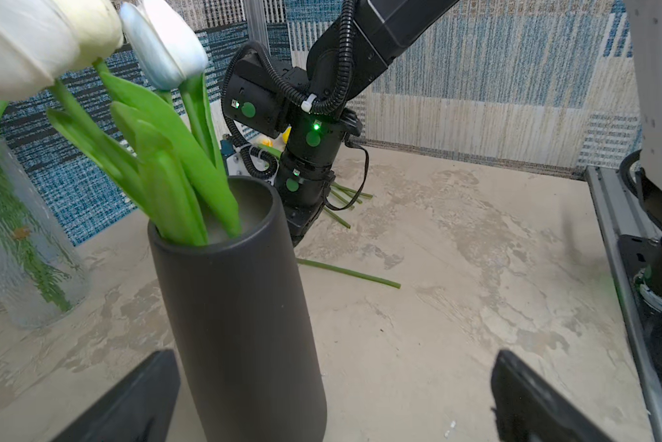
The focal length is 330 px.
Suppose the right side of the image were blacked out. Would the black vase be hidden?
no
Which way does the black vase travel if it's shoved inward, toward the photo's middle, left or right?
right
